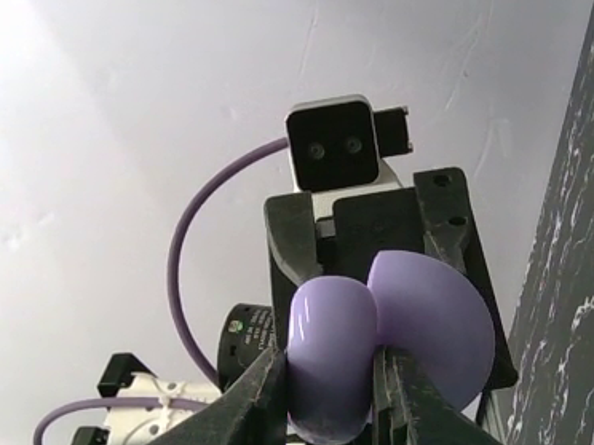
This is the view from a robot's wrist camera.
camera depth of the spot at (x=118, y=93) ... 86.2 centimetres
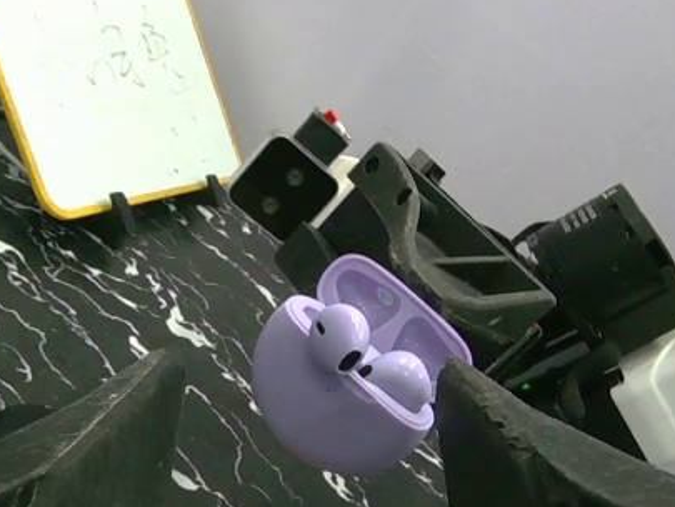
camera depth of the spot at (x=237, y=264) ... 58.7 centimetres
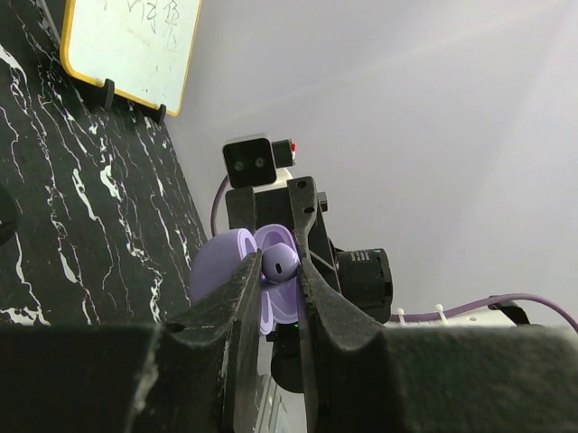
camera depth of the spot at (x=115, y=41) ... 38.6 centimetres
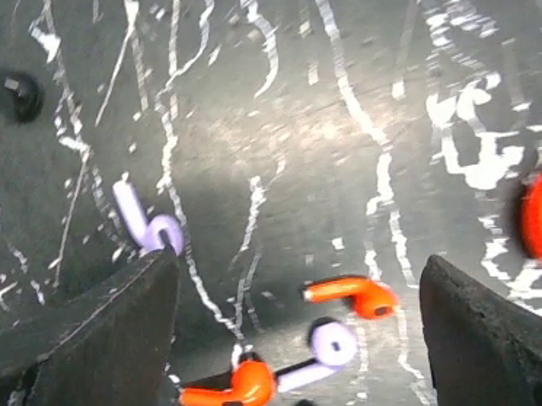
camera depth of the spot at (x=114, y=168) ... 20.6 centimetres
